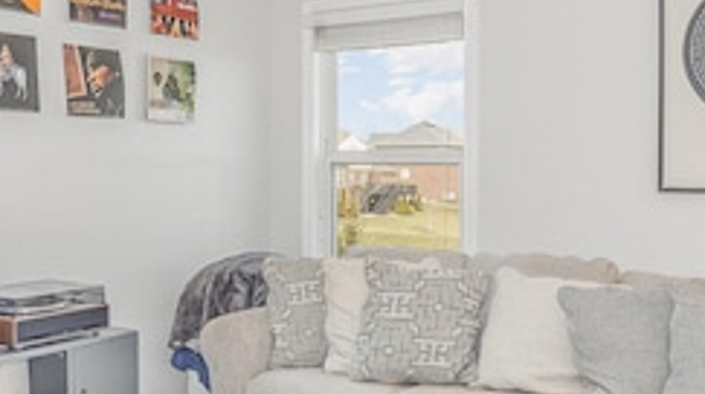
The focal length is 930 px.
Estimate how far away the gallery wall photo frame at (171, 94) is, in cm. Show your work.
Edge pixels: (171, 57), (171, 123)
Real span ≈ 32.0 cm
Span in pixels = 123 - 57 = 66 px
Depth = focal length * real span / span in pixels = 930 * 32.0 / 66 = 450.9 cm
